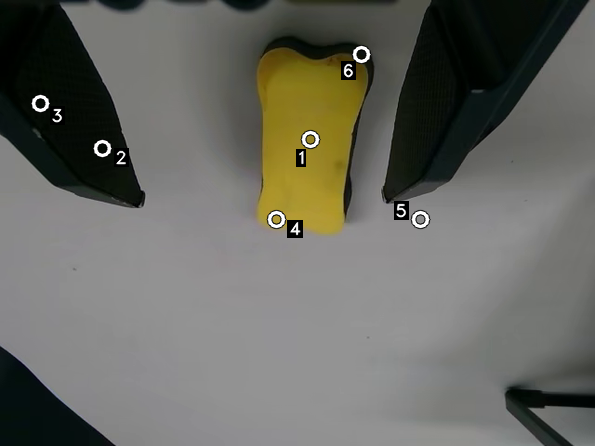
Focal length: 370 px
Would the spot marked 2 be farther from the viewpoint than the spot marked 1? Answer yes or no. no
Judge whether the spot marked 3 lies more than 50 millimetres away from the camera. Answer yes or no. yes
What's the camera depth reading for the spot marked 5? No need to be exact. 157 millimetres
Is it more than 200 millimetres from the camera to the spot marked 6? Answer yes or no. no
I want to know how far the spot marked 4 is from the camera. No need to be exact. 141 millimetres
